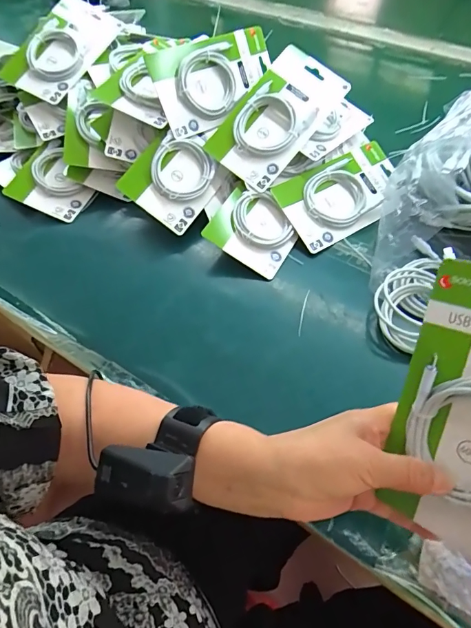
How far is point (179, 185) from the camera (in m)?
0.505
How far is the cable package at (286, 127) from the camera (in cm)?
51.6
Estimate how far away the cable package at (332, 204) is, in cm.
52.8
